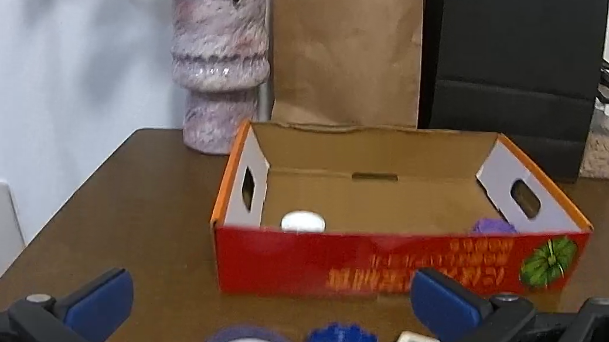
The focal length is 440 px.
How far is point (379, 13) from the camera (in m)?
0.531
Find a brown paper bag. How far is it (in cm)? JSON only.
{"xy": [345, 22], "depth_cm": 54.4}
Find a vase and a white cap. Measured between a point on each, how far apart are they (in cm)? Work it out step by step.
Vase: at (221, 36), depth ≈ 50.7 cm
White cap: at (306, 218), depth ≈ 41.5 cm
Gap across the image ≈ 22.5 cm
Depth gap = 50.7 − 41.5 = 9.2 cm
Total distance = √(gap across the image² + depth gap²) = √(22.5² + 9.2²) = 24.3 cm
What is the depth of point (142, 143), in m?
0.622
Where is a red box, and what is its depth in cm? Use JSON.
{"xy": [400, 199], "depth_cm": 49.3}
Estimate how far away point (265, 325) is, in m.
0.313
